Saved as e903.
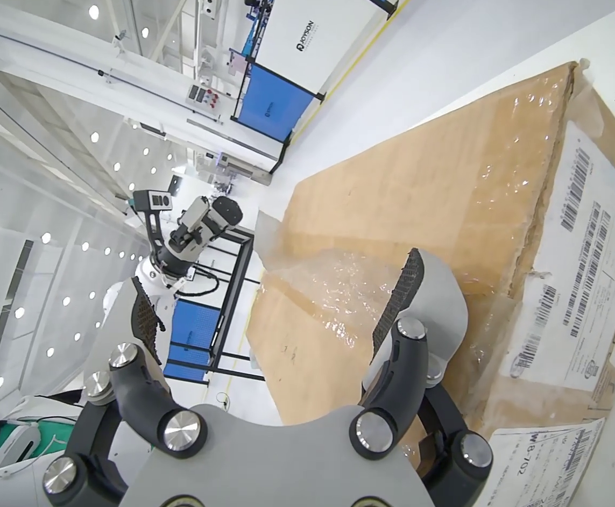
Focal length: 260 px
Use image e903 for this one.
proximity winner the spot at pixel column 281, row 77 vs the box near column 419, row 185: box near column 419, row 185
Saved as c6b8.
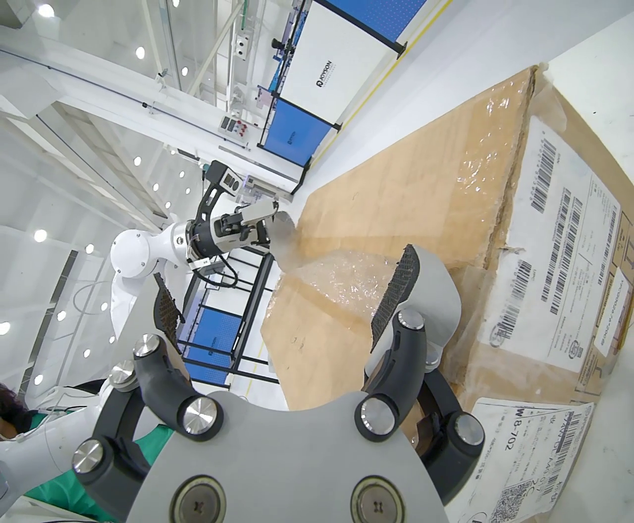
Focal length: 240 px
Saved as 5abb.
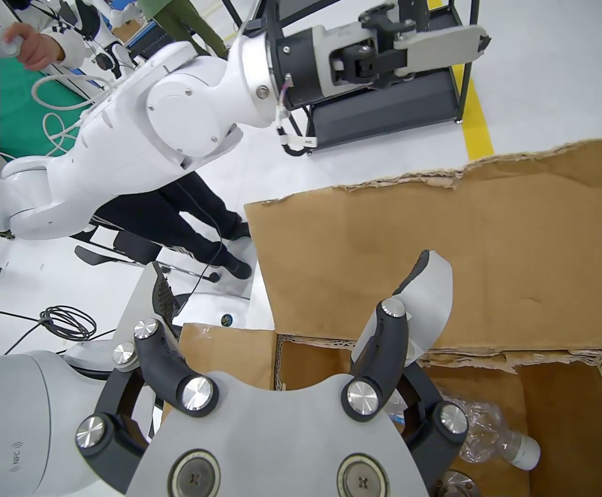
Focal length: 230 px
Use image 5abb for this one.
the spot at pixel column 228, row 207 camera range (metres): 1.6
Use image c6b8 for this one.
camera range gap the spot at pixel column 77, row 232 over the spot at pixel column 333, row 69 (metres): 1.3
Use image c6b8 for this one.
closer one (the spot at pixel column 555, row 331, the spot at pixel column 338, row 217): spot at pixel column 555, row 331
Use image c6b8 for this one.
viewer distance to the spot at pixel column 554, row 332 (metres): 0.1
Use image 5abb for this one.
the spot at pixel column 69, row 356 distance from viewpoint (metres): 0.4
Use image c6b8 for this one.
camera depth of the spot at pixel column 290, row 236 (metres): 0.4
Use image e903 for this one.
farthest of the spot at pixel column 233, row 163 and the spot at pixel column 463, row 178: spot at pixel column 233, row 163
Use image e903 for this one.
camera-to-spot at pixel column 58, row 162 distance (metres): 3.7
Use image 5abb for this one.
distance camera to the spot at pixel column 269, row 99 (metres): 0.2
